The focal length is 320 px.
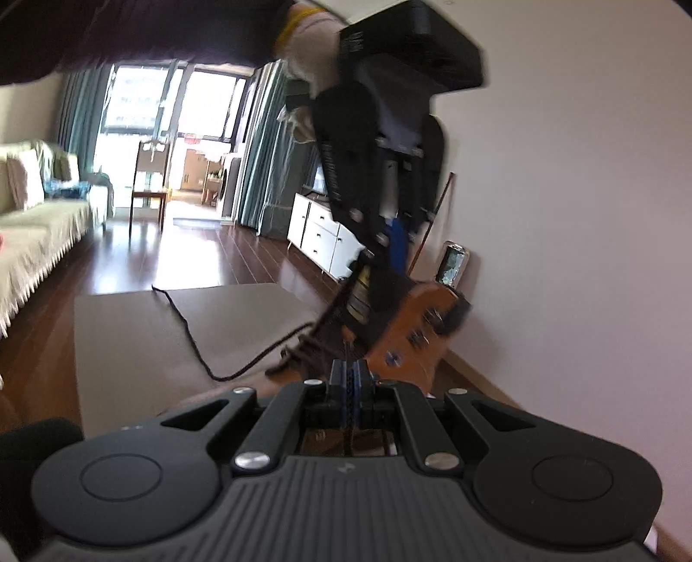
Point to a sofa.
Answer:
(35,225)

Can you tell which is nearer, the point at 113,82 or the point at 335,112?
the point at 335,112

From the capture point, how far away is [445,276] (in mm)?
1789

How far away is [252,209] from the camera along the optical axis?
3.439 metres

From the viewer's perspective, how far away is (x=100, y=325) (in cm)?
33.2

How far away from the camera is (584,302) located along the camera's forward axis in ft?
3.704

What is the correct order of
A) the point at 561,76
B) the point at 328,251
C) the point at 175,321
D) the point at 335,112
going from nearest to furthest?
the point at 335,112
the point at 175,321
the point at 561,76
the point at 328,251

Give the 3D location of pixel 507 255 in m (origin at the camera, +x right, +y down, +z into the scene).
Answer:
(0.829, -0.171, 1.488)

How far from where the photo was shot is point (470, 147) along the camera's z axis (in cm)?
165.3

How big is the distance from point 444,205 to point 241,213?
2427 mm

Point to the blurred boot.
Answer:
[415, 329]

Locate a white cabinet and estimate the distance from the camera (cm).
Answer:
[325,234], 246.3 cm

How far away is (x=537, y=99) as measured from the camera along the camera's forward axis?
1.235 meters

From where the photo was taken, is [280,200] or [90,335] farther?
[280,200]

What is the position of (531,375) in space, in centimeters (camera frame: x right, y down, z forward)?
(91.9, 42.4, 135.1)

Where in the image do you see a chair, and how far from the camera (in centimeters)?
[149, 173], 270.6 centimeters

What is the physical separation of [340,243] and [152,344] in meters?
1.991

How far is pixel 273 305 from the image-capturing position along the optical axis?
55.0 cm

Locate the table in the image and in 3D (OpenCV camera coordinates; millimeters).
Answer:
(130,337), at (-271, 62, 338)

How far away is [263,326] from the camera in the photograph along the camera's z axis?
1.567 feet

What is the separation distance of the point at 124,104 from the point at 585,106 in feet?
13.891

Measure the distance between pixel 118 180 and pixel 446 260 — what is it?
140.66 inches
